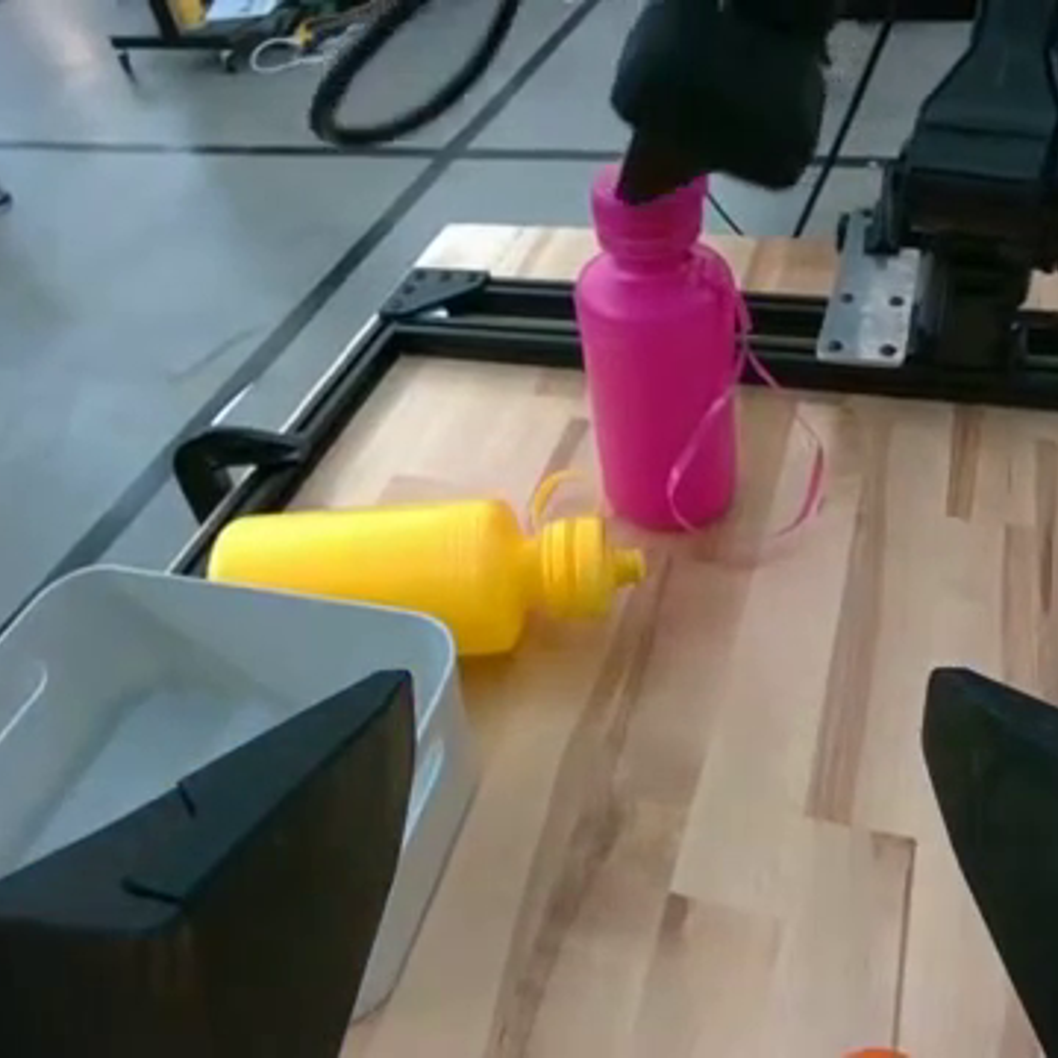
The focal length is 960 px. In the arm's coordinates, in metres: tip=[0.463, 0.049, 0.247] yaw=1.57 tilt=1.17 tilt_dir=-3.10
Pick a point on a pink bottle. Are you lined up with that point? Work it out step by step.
Pink bottle: at (656, 292)
Going straight down, the gripper lands: below the image
Gap right in the image ≈ 0.005 m
Gap up in the image ≈ 0.303 m
Image right, in the arm's axes = (cos(yaw), sin(yaw)) = (cos(1.57), sin(1.57)) = (0.001, 1.000)
Image up, in the arm's axes = (-sin(yaw), cos(yaw)) = (-1.000, 0.001)
Move = gap right * image right + gap up * image up = 0.005 * (0.001, 1.000) + 0.303 * (-1.000, 0.001) = (-0.303, 0.005) m
Target = tip + move = (0.463, 0.049) + (-0.303, 0.005) = (0.160, 0.054) m
Length of the move = sqrt((-0.303)^2 + 0.005^2) = 0.303 m
Lined up (within 0.02 m)? 0.303 >= 0.02, so no
